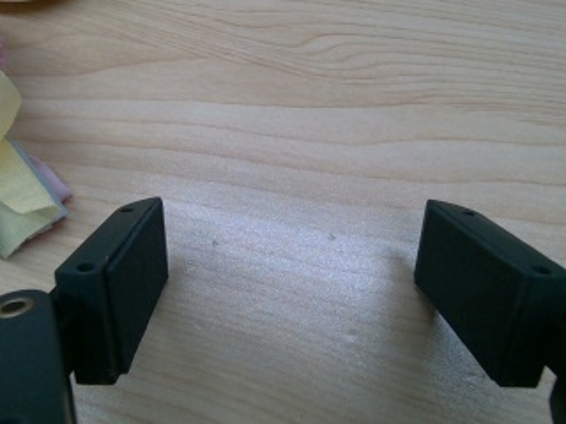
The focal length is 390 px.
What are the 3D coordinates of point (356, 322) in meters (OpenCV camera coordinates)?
(0.019, 0.028, 0.099)

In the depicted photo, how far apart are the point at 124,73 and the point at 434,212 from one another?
0.380 feet

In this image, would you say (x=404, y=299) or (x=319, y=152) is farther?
(x=319, y=152)

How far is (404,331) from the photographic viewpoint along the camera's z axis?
99 millimetres

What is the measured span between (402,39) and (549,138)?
0.063 m

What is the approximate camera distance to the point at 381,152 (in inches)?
4.92

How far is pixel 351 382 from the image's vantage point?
0.092 metres

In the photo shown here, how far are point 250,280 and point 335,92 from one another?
0.244 ft

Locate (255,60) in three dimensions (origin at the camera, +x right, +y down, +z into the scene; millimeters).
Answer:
(-10, -56, 143)

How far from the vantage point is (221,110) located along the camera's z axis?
0.130 meters

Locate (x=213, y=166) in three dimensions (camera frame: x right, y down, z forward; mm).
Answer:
(-22, -14, 119)

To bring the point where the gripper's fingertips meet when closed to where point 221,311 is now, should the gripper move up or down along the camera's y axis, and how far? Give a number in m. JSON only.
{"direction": "down", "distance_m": 0.019}

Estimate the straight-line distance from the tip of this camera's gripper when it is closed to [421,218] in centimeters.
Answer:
3.8

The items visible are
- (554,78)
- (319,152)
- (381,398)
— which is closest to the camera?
(381,398)

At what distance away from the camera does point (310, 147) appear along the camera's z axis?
0.125 metres

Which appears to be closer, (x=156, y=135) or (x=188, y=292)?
(x=188, y=292)

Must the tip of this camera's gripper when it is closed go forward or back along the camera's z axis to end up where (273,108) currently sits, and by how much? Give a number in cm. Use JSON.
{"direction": "forward", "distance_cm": 1.9}

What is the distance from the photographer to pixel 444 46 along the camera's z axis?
15.1 centimetres

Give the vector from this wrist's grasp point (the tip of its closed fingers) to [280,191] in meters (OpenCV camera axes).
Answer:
(-0.003, -0.013, 0.003)

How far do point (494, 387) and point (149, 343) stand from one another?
8.4 cm

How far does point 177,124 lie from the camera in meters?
0.126

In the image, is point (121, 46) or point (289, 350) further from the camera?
point (121, 46)

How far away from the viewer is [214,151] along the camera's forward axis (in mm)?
122

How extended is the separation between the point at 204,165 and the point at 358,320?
0.210 ft

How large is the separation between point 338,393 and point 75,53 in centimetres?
14.6

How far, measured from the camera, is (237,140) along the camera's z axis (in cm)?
12.4

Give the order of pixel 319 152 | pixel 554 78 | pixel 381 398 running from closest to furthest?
pixel 381 398 → pixel 319 152 → pixel 554 78
